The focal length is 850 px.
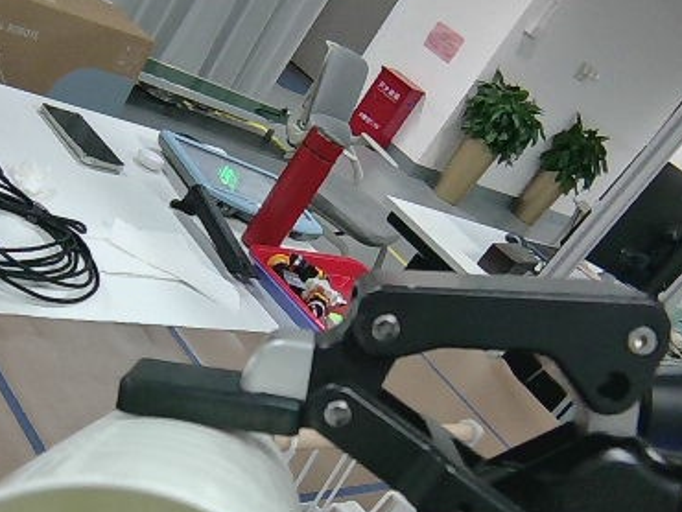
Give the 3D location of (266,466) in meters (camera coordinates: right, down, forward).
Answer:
(-0.015, 0.044, 0.174)

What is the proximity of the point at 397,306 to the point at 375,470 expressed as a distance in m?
0.033

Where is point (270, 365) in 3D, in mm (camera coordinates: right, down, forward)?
(-14, 22, 170)

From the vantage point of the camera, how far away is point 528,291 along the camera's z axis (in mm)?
170

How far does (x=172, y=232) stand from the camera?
1276 millimetres

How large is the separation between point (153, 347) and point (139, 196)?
0.537m

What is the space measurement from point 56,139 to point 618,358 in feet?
4.130

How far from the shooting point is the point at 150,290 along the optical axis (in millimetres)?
1089

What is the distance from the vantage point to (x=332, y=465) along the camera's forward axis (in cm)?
83.9

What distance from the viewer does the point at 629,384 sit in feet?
0.570

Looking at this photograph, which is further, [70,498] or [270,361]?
[70,498]

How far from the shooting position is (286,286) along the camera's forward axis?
128.1cm

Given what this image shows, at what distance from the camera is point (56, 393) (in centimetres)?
68.1

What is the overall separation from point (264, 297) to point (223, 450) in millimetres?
1117

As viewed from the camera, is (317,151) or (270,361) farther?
(317,151)

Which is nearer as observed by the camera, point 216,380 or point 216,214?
point 216,380

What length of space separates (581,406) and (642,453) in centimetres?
1.5

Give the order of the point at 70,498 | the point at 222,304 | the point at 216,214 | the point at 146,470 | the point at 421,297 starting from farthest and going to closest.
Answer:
1. the point at 216,214
2. the point at 222,304
3. the point at 70,498
4. the point at 421,297
5. the point at 146,470

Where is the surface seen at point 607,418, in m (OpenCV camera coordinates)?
(0.054, 0.033, 0.177)

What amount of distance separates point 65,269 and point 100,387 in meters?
0.309

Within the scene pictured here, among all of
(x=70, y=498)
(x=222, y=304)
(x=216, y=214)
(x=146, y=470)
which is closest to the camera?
(x=146, y=470)

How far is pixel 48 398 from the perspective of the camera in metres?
0.668

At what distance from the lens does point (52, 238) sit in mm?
1037
